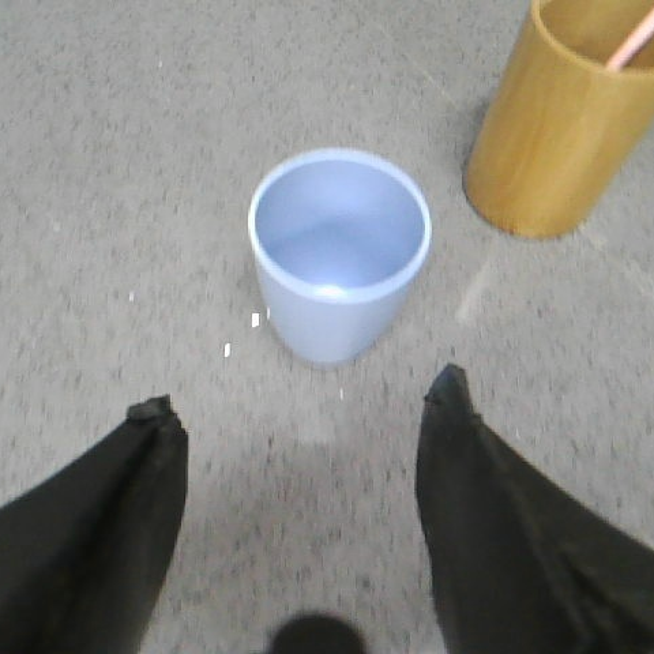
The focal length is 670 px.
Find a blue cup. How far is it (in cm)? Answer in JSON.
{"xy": [339, 228], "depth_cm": 34.0}
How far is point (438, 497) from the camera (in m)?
0.11
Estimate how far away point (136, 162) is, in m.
0.43
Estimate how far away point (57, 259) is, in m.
0.39
